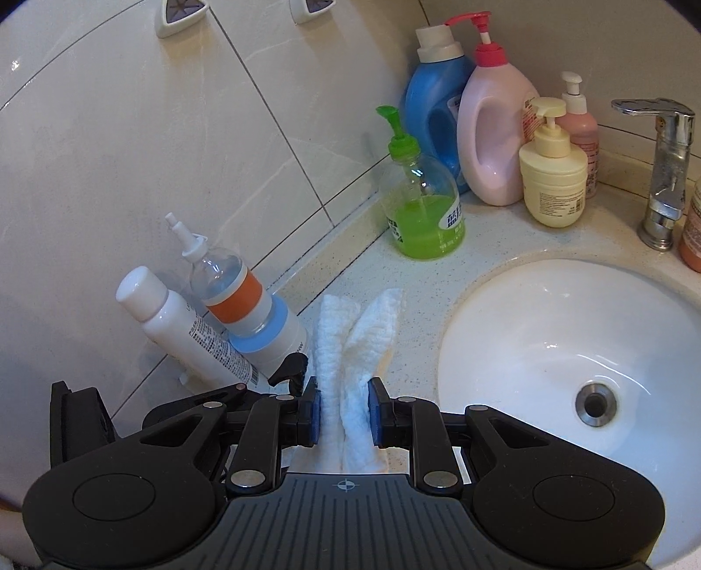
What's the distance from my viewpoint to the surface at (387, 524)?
~4.6 centimetres

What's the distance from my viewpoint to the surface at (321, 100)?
~29.8 centimetres

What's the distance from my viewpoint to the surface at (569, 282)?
~30.5 centimetres

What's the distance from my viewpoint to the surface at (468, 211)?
~37.4 centimetres

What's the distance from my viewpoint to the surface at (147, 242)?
~25.0 centimetres

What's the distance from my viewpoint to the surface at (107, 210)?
~21.4 centimetres

